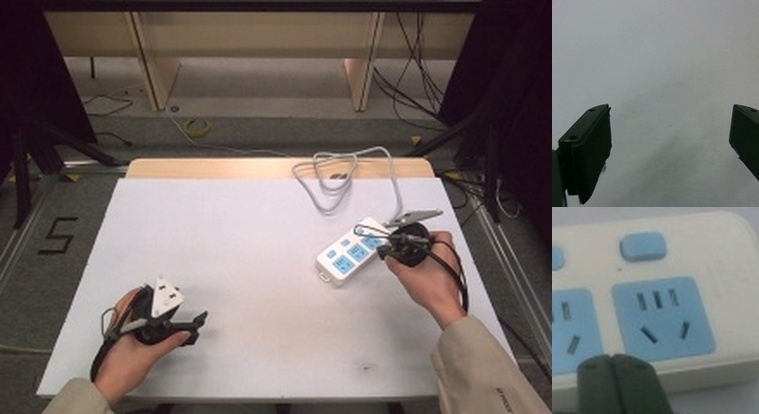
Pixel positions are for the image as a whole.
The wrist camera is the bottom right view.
### In this picture, how far from the camera is the power strip at pixel x=568, y=312, in inches?
6.1 inches.

### Give me the range from the camera to pixel x=554, y=381. Report lengths in inches.
5.6 inches.

### What's the z-distance of pixel x=657, y=366 from the camera, in inches?
6.0 inches.

### Pixel x=556, y=219: more than 20 inches from the lens or not?
No.

### Distance, pixel x=738, y=333 to the power strip at pixel x=568, y=312, in inches?
2.5 inches.

### What distance separates pixel x=738, y=333 from the camera, in inches?
6.6 inches.

### If I drew a straight line from pixel x=554, y=381 to pixel x=605, y=330, how long would it be, in inches?
1.1 inches.

